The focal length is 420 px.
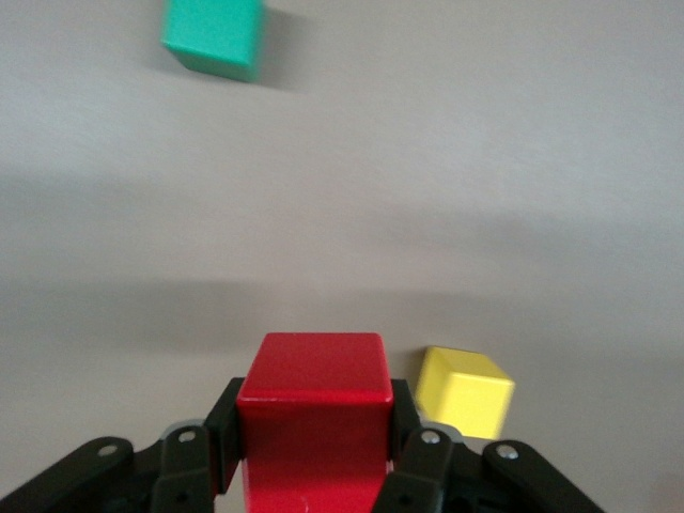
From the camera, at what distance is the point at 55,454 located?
329mm

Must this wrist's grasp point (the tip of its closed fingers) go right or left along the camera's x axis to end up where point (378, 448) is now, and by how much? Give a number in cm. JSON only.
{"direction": "right", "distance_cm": 2.1}

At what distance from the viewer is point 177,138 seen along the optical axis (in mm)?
292

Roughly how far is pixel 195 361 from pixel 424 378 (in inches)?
7.28

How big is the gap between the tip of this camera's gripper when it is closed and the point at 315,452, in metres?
0.029

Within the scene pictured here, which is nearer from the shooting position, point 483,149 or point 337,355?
point 337,355

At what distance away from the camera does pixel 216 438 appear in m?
0.125

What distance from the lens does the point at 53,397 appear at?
1.050 ft

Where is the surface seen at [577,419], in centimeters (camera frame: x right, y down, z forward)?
(21.2, 14.4, 37.4)

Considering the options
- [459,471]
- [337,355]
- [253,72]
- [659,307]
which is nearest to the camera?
[459,471]

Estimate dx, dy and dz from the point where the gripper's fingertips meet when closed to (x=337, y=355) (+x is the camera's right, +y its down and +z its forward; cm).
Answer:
(0.7, -2.7, -0.9)

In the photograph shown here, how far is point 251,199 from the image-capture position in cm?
30.6

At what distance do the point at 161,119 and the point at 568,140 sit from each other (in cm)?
30.5

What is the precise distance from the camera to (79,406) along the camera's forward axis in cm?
32.4

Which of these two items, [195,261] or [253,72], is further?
[195,261]

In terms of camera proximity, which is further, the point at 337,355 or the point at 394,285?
the point at 394,285

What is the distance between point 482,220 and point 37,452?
15.70 inches

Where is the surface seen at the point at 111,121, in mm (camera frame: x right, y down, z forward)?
(-163, -97, 286)

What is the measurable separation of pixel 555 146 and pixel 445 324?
6.49 inches

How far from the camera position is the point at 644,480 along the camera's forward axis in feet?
1.297

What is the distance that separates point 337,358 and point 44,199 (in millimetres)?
265

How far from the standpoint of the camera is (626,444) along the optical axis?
1.263 ft

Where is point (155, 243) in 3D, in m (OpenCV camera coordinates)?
(-0.140, -0.013, 0.305)

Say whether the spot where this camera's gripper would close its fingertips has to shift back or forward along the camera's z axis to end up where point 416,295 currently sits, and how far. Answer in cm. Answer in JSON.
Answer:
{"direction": "forward", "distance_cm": 17.0}

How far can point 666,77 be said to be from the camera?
1.051 ft

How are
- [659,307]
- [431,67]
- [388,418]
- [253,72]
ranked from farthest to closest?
[659,307] > [431,67] > [253,72] > [388,418]

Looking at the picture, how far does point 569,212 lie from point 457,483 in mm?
293
